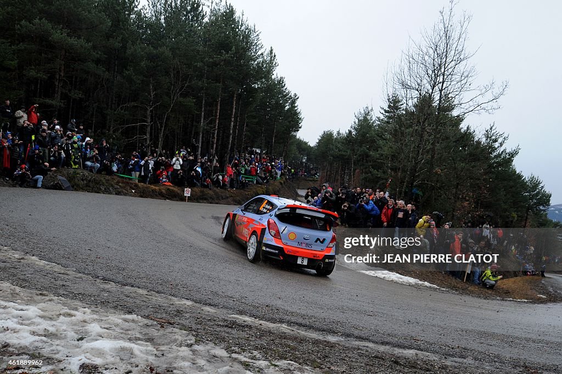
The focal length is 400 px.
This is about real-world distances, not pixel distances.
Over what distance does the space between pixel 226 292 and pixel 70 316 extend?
108 inches

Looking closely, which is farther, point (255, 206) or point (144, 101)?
point (144, 101)

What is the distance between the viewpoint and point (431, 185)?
30.1m

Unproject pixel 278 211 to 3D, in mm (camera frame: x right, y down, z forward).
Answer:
(-62, 607, 10133)

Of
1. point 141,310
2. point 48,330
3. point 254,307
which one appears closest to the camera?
point 48,330

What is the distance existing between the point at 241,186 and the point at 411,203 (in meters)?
17.0

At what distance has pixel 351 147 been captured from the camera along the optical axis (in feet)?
209

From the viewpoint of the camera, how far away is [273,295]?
7074 mm

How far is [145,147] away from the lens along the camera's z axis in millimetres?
31891

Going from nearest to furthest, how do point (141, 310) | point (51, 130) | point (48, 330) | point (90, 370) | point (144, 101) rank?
point (90, 370) → point (48, 330) → point (141, 310) → point (51, 130) → point (144, 101)

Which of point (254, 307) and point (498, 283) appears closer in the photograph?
point (254, 307)

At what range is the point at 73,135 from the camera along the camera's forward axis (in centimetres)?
2130

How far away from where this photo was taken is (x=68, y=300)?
15.8 feet

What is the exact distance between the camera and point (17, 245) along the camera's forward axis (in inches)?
288

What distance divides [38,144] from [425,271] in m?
17.3

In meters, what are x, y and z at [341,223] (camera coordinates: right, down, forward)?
(2.96, 1.81, 19.88)

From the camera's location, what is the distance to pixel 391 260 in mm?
14883

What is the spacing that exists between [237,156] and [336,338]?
33.3 m

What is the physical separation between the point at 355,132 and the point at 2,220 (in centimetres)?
5815

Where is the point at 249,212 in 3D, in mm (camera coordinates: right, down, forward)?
(-889, 726, 11359)

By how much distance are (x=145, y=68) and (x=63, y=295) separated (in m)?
32.4

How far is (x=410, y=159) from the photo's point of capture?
72.0 ft

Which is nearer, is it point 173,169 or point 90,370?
point 90,370
